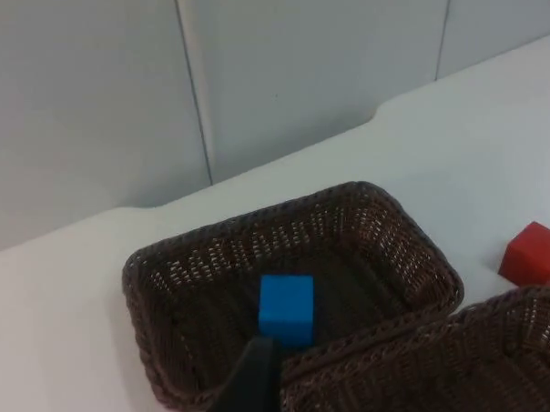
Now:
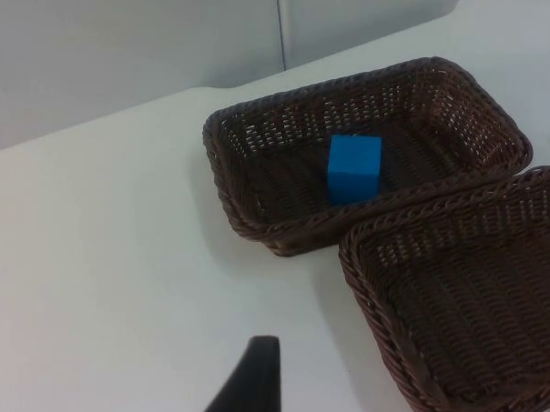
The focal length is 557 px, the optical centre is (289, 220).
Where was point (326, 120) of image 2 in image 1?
[255, 249]
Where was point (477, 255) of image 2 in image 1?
[419, 400]
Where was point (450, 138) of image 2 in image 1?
[381, 264]
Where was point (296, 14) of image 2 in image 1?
[220, 130]
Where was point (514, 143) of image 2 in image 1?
[444, 277]
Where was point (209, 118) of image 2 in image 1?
[129, 260]
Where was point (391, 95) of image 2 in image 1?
[319, 220]
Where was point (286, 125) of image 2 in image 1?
[213, 257]
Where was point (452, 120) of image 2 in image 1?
[382, 245]
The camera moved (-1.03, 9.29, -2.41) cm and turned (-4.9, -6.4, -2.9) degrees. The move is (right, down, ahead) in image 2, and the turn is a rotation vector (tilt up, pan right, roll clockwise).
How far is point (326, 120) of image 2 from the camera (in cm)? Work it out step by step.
In image 1: (255, 249)
Lens distortion: small
With the camera's turn undone = (255, 249) rotated by (4.9, 6.4, 2.9) degrees = (317, 201)
Disparity in y = 201 − 120 = 81 px
Pixels from centre = 201 − 220 = -19 px
Depth = (focal length × move down − pixels from centre × move ahead) ÷ disparity = (557 × 9.29 − (-19) × (-2.41)) ÷ 81 = (5174.53 − 45.79) ÷ 81 = 5128.74 ÷ 81 = 63.3 cm
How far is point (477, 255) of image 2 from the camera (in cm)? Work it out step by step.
In image 1: (419, 400)
Lens distortion: small
With the camera's turn undone = (419, 400) rotated by (4.9, 6.4, 2.9) degrees = (474, 361)
Disparity in y = 361 − 255 = 106 px
Pixels from centre = 361 − 220 = 141 px
Depth = (focal length × move down − pixels from centre × move ahead) ÷ disparity = (557 × 9.29 − 141 × (-2.41)) ÷ 106 = (5174.53 − (-339.81)) ÷ 106 = 5514.34 ÷ 106 = 52.0 cm
